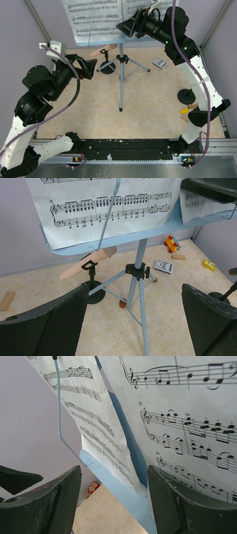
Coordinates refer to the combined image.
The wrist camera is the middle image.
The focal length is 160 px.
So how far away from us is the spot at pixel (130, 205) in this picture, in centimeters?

24 cm.

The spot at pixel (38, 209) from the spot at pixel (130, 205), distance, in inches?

5 in.

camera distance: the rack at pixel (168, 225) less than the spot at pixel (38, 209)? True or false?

False.

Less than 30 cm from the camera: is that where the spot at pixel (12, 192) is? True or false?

False.

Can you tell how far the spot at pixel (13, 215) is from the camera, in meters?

0.59 m.

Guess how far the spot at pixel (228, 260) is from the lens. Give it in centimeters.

84 cm.

